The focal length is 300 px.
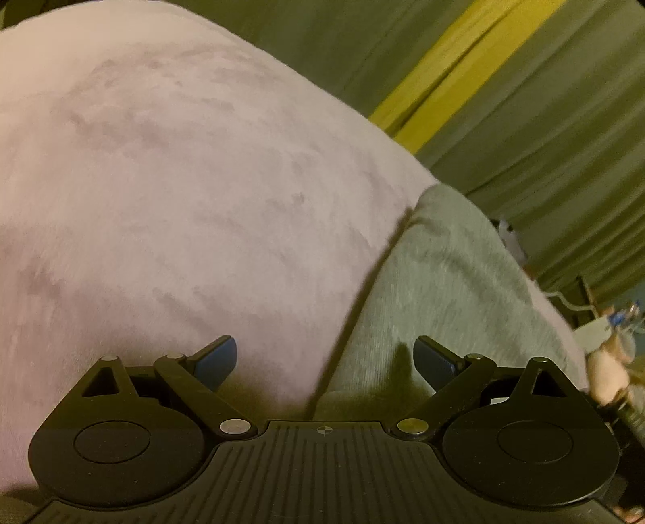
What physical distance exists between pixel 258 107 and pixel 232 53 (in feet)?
0.568

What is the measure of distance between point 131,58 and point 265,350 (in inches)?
16.52

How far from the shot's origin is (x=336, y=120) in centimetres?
41.7

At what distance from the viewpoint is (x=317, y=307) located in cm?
23.8

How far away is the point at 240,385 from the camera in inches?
7.11

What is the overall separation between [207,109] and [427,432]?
0.359 m

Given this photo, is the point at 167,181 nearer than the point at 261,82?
Yes

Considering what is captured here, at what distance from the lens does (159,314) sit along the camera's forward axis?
176 mm

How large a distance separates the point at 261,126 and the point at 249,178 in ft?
0.322

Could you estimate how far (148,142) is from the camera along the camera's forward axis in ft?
0.773

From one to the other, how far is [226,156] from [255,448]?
27.5 cm

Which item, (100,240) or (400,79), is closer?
(100,240)

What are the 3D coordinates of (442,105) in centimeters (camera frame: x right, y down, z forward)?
(52.6, -70.3, 101.9)

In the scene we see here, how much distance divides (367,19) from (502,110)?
65.2cm

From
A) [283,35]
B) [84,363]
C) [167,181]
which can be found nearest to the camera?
[84,363]

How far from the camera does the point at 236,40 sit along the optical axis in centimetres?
42.6

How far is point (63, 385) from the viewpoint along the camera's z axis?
0.124 meters

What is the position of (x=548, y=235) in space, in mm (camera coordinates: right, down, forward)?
(1222, -222, 1227)

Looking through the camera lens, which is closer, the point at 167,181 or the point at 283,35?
the point at 167,181

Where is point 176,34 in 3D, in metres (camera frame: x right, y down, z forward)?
(-0.230, -0.411, 0.353)

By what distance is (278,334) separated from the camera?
0.211m

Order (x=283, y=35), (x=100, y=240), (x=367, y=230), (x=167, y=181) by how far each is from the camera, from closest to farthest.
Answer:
(x=100, y=240)
(x=167, y=181)
(x=367, y=230)
(x=283, y=35)

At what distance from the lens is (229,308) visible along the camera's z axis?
0.201 meters
